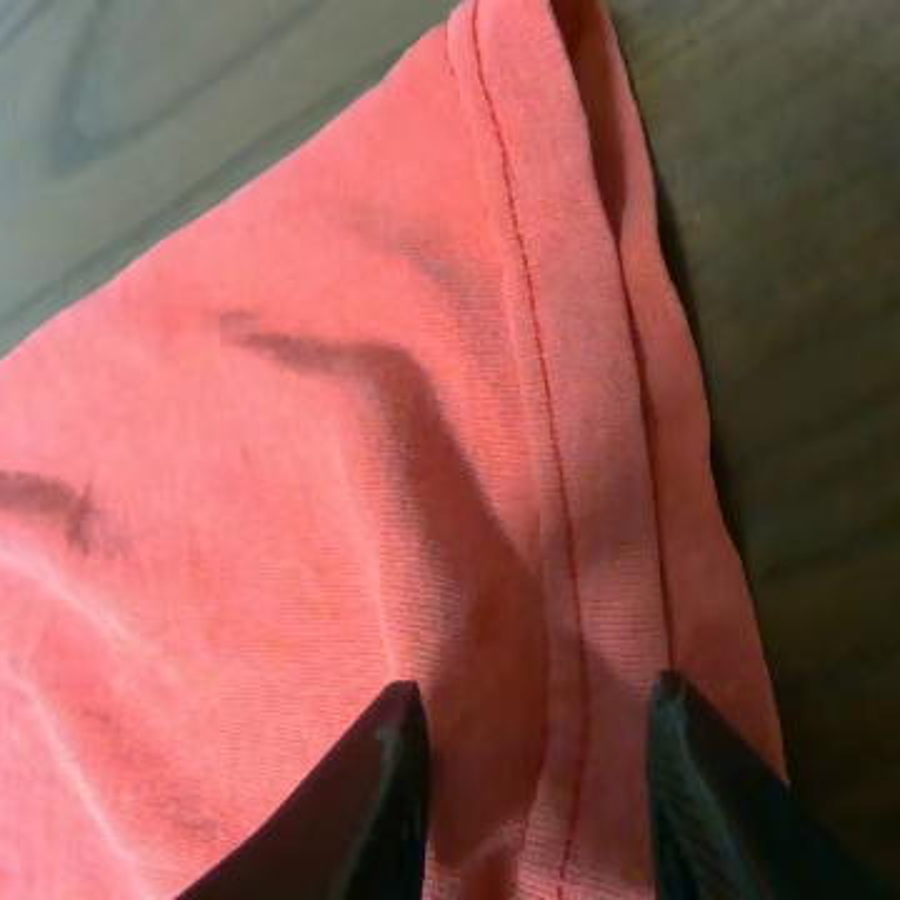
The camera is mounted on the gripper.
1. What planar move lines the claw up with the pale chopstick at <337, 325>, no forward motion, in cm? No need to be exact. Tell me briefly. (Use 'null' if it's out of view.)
null
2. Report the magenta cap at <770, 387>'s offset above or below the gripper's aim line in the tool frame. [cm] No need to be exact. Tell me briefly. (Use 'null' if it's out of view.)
null
3. Locate a stitched hem and estimate the distance from the camera (cm). (Use 'null' if it's out of view.)
<578, 501>, 11 cm
